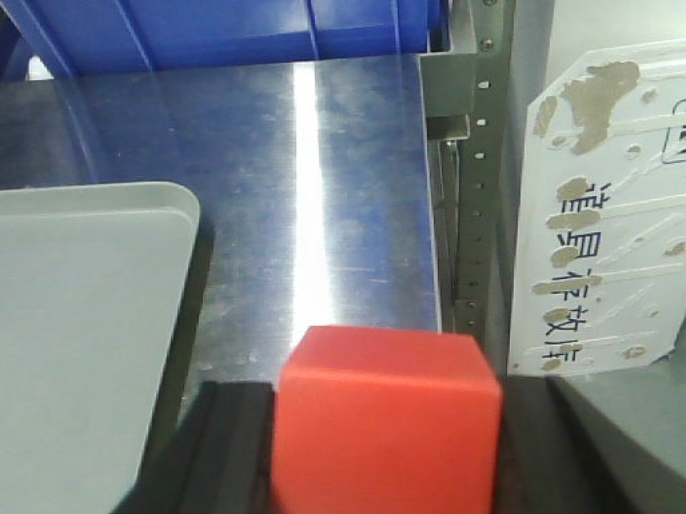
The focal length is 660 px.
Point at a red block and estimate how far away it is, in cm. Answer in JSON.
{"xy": [389, 461], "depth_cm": 9.4}
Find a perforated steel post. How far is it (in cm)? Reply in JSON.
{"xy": [489, 148], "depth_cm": 75.7}
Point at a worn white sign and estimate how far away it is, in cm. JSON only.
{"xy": [633, 215], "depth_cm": 91.7}
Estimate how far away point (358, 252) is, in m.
0.382
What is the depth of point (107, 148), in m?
0.462
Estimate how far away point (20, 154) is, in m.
0.466
